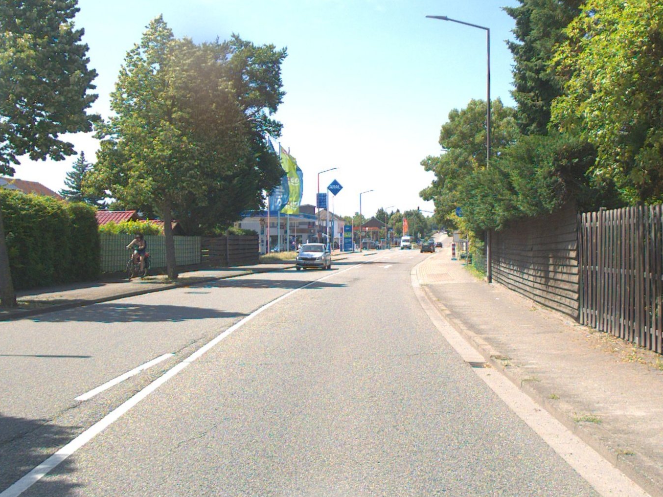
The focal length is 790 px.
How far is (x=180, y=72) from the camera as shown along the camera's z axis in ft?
90.1

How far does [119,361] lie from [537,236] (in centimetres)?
1116

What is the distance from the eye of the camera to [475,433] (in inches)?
248

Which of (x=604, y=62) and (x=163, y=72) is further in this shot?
(x=163, y=72)

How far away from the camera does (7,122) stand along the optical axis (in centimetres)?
1955

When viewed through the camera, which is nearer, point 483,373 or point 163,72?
point 483,373

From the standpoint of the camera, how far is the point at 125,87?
28.7 meters

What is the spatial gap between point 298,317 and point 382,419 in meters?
9.25

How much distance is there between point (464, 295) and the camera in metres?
21.9

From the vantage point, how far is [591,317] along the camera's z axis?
1302 cm

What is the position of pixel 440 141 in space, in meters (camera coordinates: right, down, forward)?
(7.28, -6.82, 52.72)

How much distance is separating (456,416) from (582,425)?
105cm

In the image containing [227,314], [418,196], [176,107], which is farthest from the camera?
[418,196]

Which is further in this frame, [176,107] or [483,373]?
[176,107]

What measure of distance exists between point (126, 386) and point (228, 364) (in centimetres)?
176

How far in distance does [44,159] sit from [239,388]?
12882mm

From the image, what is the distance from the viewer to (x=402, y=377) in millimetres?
8844

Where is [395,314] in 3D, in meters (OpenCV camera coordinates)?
(1.36, 1.36, 16.88)

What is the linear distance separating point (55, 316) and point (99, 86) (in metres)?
5.01

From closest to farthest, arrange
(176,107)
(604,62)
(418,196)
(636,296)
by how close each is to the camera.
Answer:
(604,62) < (636,296) < (176,107) < (418,196)

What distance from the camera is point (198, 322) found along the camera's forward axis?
48.2 ft

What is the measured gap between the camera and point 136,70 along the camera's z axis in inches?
1103

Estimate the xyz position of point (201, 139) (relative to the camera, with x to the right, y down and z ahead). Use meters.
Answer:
(-4.66, -3.71, 28.38)
